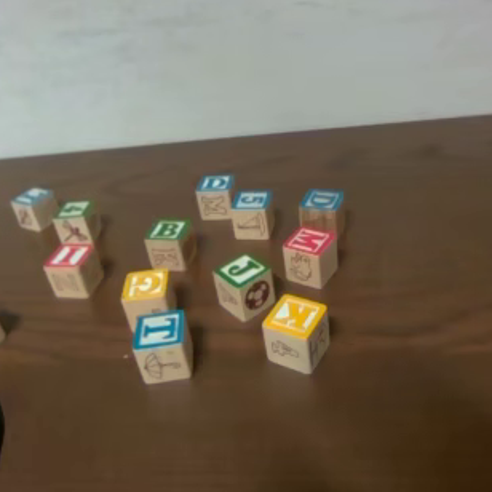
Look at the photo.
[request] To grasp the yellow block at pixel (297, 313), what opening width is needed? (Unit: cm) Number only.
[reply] 3.0
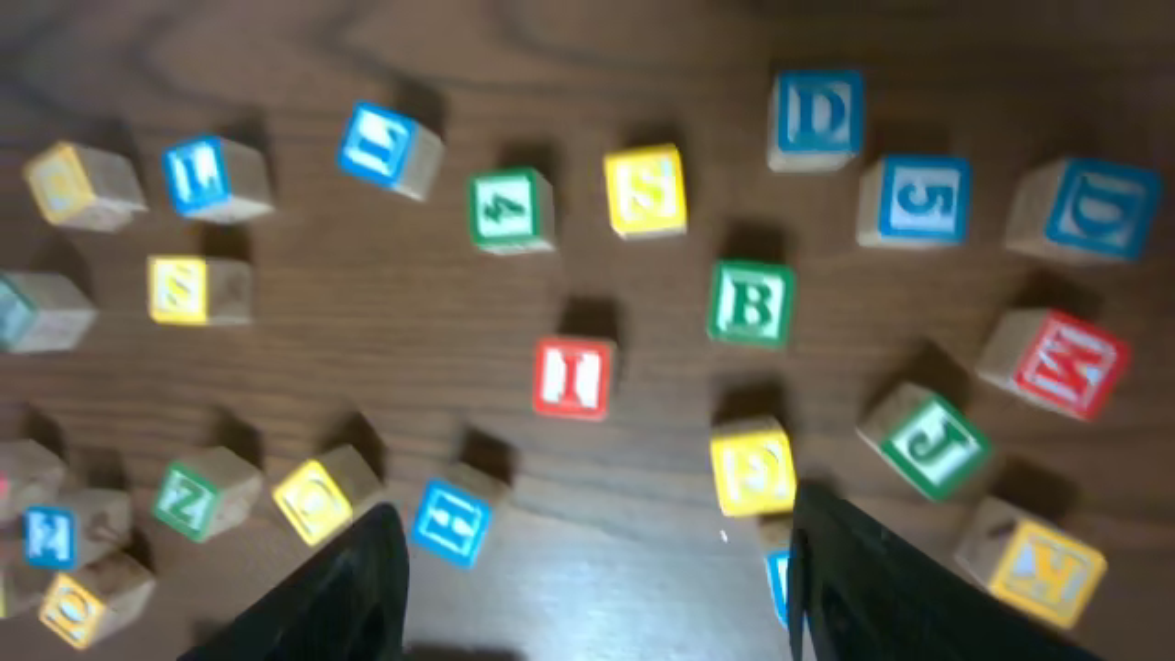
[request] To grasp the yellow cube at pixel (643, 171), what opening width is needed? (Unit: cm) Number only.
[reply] 3.1
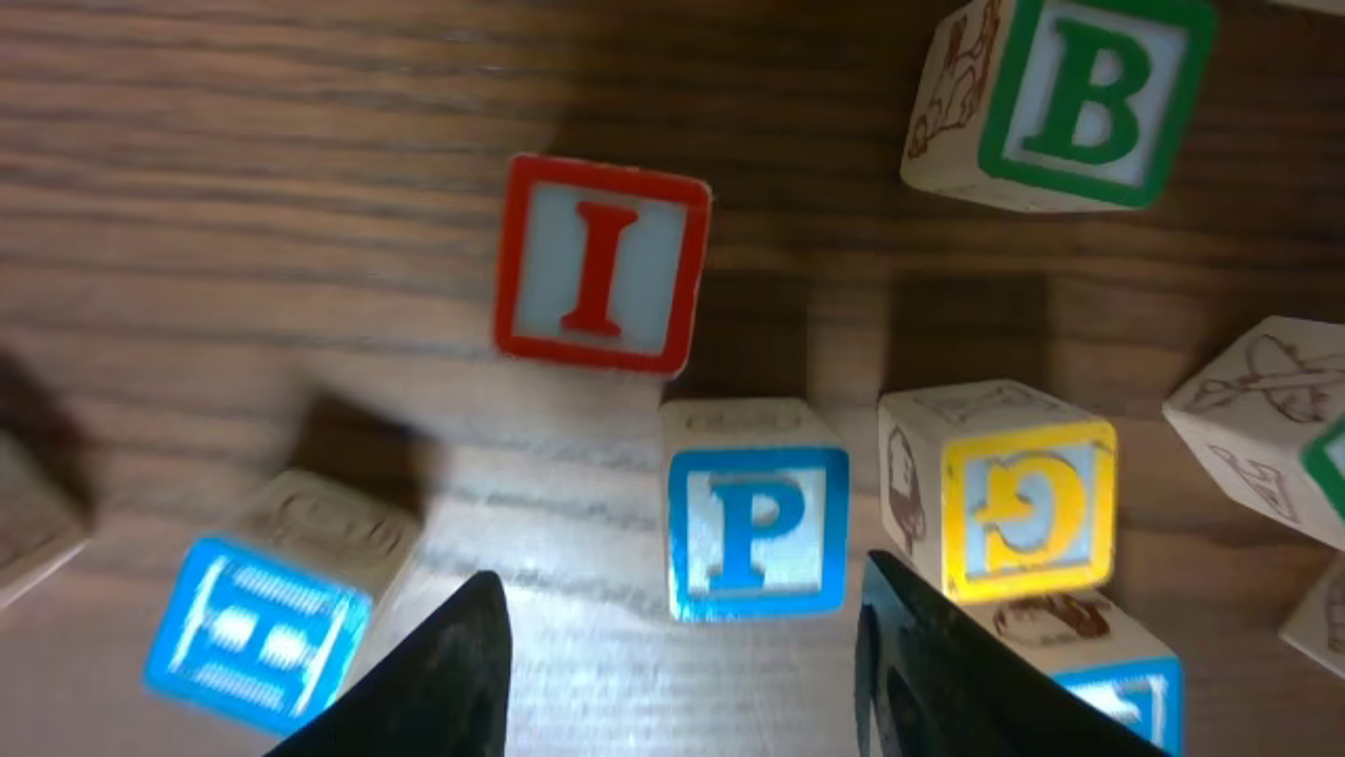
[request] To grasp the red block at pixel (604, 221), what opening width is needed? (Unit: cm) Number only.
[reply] 2.9
